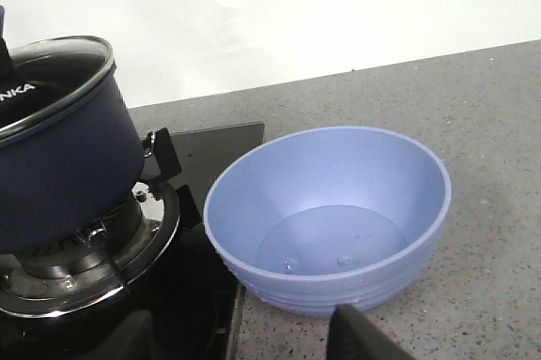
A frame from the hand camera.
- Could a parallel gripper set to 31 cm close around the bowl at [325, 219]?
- Yes
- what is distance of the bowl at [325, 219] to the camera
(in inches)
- About 13.8 in
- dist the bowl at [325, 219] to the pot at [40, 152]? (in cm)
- About 20.3 cm
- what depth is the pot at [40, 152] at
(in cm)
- About 28.3 cm
